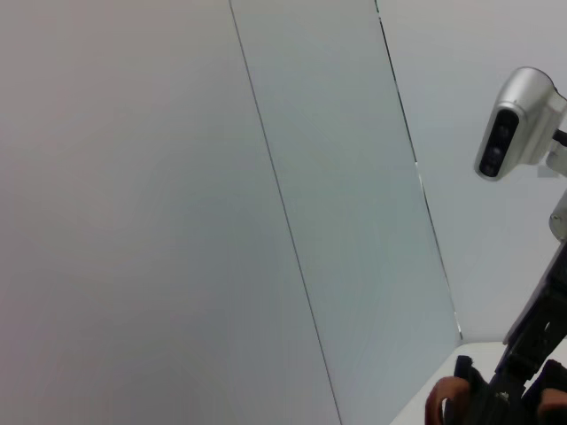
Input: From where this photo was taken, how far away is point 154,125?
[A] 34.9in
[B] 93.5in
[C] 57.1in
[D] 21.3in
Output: [D] 21.3in
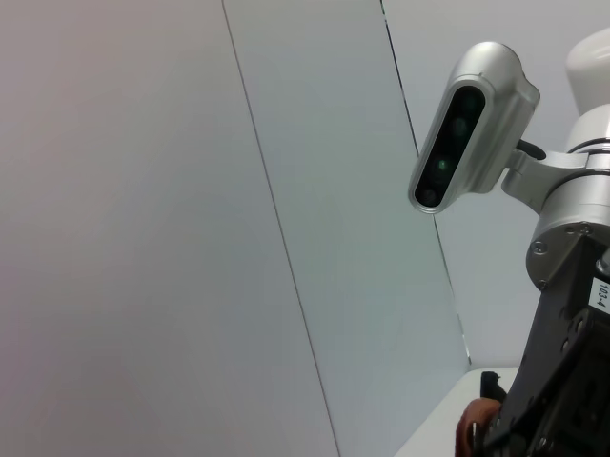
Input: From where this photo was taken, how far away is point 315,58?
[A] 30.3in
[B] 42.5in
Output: [A] 30.3in
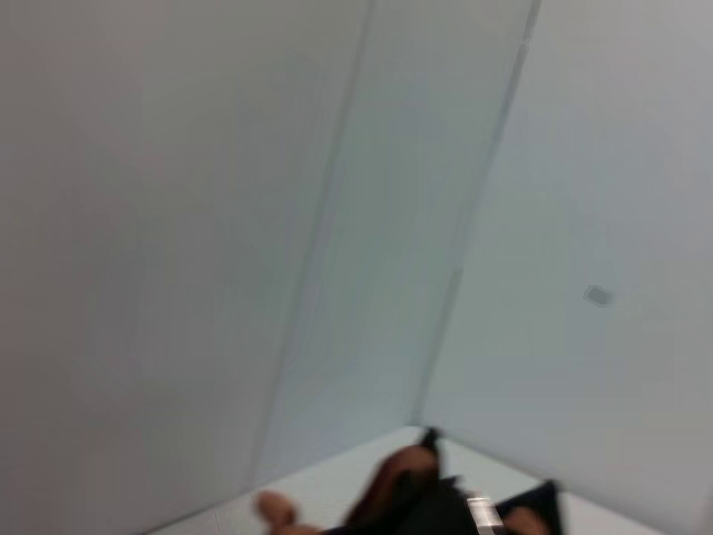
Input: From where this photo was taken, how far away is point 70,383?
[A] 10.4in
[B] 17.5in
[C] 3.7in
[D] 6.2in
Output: [B] 17.5in
